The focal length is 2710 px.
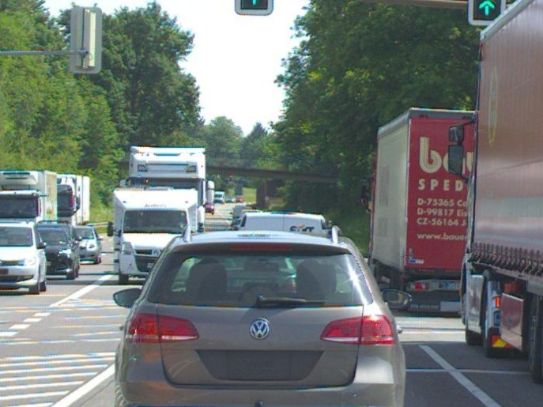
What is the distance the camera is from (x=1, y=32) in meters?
57.1

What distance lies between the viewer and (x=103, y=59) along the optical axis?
55918mm

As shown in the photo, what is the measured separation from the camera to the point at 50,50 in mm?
55875

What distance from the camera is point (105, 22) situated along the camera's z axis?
55.9 meters

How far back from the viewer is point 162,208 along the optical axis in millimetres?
73277

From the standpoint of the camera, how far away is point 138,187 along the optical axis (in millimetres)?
73504

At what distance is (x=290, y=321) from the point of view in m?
15.3

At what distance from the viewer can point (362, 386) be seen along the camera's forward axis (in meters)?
15.3

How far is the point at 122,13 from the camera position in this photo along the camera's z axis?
55994 mm
